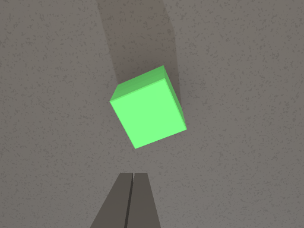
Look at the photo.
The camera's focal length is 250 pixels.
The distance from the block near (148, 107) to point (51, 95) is 105 mm.
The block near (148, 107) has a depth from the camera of 190 mm.
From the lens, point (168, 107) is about 190 mm away.
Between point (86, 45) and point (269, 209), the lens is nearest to point (86, 45).
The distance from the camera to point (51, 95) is 237 mm.
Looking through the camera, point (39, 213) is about 296 mm away.
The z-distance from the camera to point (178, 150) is 258 mm.
